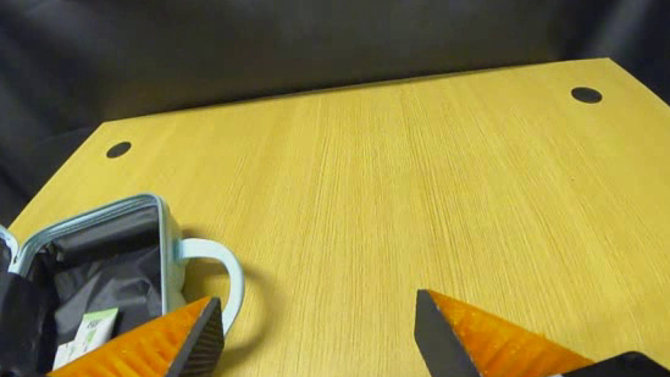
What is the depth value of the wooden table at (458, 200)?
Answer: 45.6 cm.
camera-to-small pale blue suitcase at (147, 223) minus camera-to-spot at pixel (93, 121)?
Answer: -34.5 cm.
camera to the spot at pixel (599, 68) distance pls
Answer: 62.2 cm.
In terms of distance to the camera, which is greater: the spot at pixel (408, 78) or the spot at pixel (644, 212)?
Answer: The spot at pixel (408, 78).
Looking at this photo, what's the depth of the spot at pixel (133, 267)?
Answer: 41.2 cm.
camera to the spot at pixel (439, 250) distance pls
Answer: 40.4 cm.
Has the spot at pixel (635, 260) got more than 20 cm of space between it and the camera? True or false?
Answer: True.
